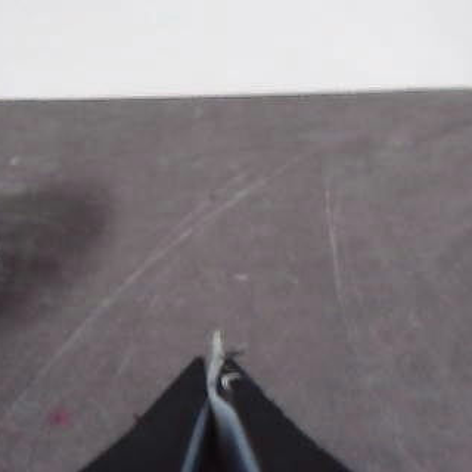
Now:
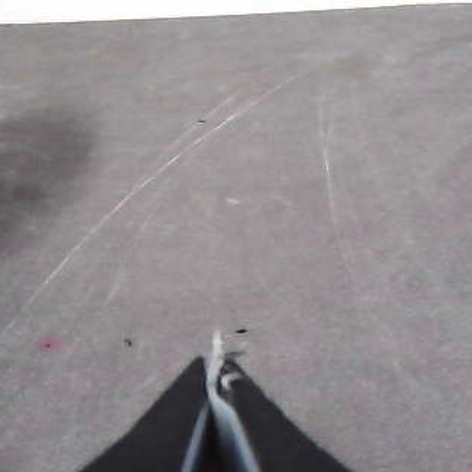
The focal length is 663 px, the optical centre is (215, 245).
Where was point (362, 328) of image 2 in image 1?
[366, 409]
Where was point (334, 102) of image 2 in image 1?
[340, 182]
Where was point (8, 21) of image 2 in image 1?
[30, 97]
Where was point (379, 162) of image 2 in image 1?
[384, 243]
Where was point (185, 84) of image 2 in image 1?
[197, 162]
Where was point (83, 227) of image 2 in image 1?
[95, 300]
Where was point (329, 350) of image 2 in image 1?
[334, 431]
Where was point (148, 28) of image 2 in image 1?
[163, 106]
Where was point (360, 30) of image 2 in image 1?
[366, 112]
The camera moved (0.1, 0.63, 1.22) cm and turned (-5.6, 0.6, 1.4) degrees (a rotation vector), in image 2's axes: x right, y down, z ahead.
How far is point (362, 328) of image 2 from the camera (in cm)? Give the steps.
Match in image 1: (366, 409)
Lens distortion: small
With the camera's turn undone = (366, 409) rotated by (5.6, -0.6, -1.4) degrees = (359, 338)
Disparity in y = 338 - 328 = 10 px
Pixels from centre = 338 - 245 = 93 px
Depth = (focal length · move down - pixels from centre · move ahead) / disparity = (663 · 0.63 - 93 · 1.22) / 10 = (417.69 - 113.46) / 10 = 304.23 / 10 = 30.4 cm
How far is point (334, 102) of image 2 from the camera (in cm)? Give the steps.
Match in image 1: (340, 182)
Lens distortion: small
With the camera's turn undone = (340, 182) rotated by (5.6, -0.6, -1.4) degrees = (332, 113)
Disparity in y = 113 - 102 = 11 px
Pixels from centre = 113 - 245 = -132 px
Depth = (focal length · move down - pixels from centre · move ahead) / disparity = (663 · 0.63 - (-132) · 1.22) / 11 = (417.69 - (-161.04)) / 11 = 578.73 / 11 = 52.6 cm
